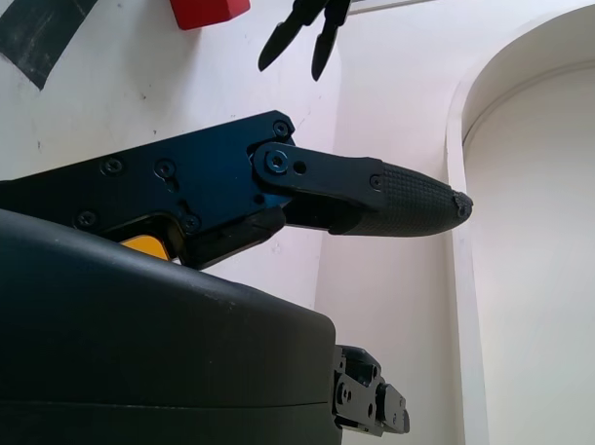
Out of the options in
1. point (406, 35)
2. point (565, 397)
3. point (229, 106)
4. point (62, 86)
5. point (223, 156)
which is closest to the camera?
point (223, 156)

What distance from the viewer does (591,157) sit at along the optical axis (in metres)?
0.951

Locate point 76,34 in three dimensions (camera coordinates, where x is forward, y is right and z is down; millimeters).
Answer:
(212, -122, -104)

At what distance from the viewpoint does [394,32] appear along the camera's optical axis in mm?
1330

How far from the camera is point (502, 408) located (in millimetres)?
736

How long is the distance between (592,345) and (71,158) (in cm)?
93.8

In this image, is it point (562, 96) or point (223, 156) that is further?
point (562, 96)

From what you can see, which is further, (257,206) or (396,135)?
(396,135)

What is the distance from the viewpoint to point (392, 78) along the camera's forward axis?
1209mm

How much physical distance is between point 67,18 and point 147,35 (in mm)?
68

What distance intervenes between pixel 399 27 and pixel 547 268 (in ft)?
3.120

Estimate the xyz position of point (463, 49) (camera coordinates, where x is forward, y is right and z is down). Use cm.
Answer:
(121.0, 53.1, -55.4)

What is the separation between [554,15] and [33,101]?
120.6 centimetres

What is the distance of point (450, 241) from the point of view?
2.518 feet

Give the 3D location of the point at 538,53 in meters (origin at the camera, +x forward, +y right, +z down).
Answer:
(1.054, 0.675, -0.475)

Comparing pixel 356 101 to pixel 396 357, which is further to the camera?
pixel 356 101

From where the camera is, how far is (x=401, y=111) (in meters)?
1.134

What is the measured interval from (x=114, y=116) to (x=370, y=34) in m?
1.323

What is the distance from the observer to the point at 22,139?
0.597ft

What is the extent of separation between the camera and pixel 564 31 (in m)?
0.994

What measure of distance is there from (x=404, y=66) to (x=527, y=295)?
790 millimetres

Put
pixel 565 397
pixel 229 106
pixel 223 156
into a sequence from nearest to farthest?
pixel 223 156 → pixel 229 106 → pixel 565 397

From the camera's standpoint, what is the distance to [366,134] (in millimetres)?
1118
